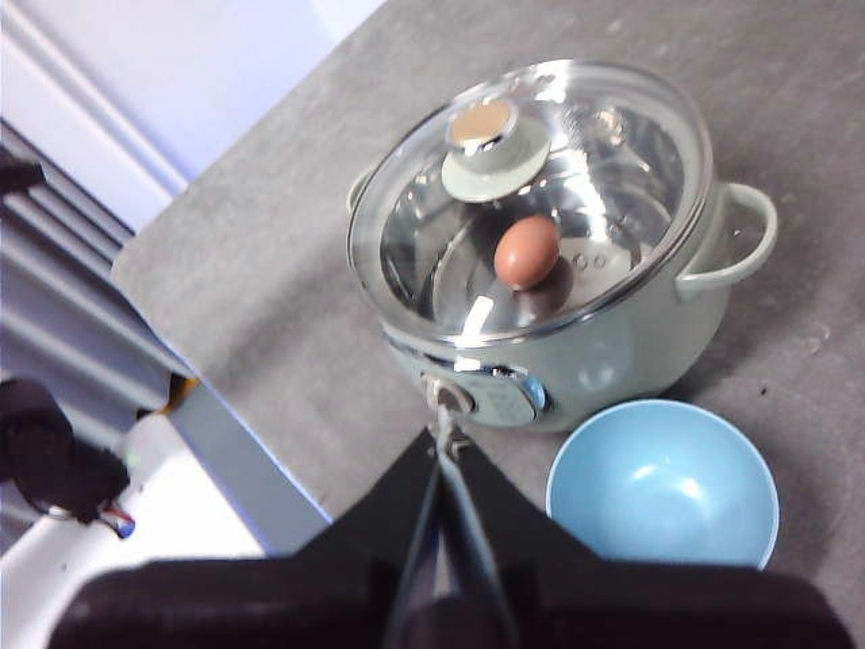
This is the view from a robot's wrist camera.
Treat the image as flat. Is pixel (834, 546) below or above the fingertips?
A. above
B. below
B
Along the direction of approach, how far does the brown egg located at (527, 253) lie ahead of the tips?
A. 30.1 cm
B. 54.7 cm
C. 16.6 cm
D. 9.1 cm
A
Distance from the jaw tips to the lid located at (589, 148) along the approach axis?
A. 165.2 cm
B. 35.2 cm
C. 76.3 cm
B
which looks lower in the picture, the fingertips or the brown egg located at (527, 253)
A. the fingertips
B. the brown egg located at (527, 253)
A
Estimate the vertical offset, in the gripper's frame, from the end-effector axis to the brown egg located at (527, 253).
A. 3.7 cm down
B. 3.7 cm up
A
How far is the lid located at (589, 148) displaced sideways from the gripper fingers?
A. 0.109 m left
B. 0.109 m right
B
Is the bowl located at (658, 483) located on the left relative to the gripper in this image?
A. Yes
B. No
B
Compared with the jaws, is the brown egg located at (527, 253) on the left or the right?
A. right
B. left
A
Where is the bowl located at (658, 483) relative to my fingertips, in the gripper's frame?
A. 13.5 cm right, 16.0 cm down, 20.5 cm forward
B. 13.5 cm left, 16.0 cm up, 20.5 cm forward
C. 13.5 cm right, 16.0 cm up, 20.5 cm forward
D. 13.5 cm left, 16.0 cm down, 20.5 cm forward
A
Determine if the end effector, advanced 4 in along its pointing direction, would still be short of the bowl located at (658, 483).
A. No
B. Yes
B
